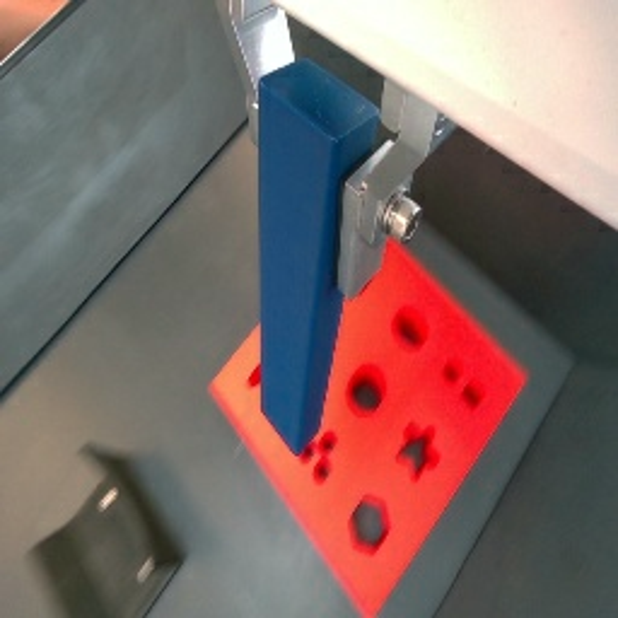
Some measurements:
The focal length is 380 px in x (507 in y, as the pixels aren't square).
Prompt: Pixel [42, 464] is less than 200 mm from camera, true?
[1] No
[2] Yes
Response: 1

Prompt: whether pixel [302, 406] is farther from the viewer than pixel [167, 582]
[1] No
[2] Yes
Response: 1

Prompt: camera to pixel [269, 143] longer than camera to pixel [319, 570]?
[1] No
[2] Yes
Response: 1

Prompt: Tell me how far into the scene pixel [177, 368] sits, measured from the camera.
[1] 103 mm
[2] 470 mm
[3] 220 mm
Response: 2

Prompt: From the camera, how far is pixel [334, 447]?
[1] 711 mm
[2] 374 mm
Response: 2

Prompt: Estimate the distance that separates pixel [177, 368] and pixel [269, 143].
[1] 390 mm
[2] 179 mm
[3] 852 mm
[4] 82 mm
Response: 1

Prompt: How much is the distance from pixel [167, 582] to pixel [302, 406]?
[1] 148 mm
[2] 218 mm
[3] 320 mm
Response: 3

